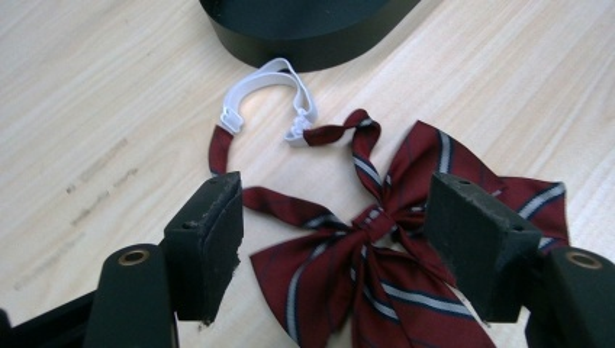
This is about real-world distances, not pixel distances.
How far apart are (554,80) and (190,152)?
0.226 meters

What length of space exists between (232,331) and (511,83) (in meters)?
0.210

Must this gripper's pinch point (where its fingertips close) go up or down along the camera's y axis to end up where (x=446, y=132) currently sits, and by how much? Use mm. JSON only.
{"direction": "up", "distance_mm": 30}

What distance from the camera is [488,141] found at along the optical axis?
17.4 centimetres

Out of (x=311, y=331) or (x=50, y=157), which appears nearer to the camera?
(x=311, y=331)

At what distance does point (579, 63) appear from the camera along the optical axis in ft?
0.609

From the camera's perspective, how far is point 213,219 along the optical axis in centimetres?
7.6

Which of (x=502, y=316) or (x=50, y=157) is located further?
(x=50, y=157)

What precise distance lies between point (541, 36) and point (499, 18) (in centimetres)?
2.9

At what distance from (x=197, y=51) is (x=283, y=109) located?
0.092m

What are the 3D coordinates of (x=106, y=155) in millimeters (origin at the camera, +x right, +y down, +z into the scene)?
(-136, -12, 213)

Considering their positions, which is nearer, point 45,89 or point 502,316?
point 502,316

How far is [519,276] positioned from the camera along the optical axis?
70 mm

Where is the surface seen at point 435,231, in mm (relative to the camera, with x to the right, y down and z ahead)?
(40, 18, 95)

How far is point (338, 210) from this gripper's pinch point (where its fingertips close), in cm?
6.2

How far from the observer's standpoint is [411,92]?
0.195 m

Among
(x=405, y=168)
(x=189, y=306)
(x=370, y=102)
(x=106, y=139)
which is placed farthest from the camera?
(x=106, y=139)

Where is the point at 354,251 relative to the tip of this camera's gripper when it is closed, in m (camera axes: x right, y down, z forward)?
(0.012, 0.030, 0.035)

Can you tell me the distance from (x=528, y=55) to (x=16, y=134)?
36.1cm

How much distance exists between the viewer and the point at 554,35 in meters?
0.196

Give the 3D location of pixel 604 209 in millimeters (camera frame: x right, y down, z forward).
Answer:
(145, 18, 151)

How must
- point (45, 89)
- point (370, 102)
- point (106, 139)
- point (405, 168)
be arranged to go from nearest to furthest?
point (405, 168)
point (370, 102)
point (106, 139)
point (45, 89)

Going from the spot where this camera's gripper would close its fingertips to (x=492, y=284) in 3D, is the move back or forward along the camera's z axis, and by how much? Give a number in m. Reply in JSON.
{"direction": "back", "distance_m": 0.041}

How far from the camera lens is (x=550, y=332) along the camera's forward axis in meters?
0.061

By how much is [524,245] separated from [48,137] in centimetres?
28.9

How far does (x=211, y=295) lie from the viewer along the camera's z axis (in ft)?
0.242

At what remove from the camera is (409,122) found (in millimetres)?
187
